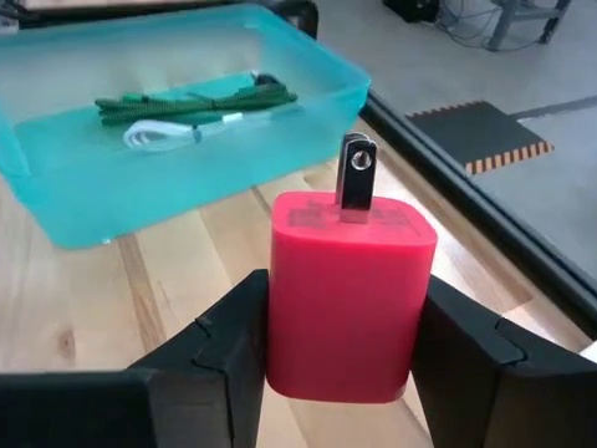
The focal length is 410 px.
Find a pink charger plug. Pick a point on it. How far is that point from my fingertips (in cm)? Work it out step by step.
Where the fingertips would meet: at (343, 290), depth ≈ 10.9 cm
Pink charger plug: at (346, 293), depth ≈ 8.5 cm
Ahead = object depth - fingertip depth = 8.5 - 10.9 = -2.4 cm
Right of the fingertips ≈ -0.2 cm
Down from the fingertips ≈ -0.3 cm
Total distance = sqrt(ahead^2 + right^2 + down^2) = sqrt((-2.4)^2 + (-0.2)^2 + (-0.3)^2) = 2.4 cm
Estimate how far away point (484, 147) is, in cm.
198.8
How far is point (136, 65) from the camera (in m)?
0.373
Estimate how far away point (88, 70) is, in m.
0.351
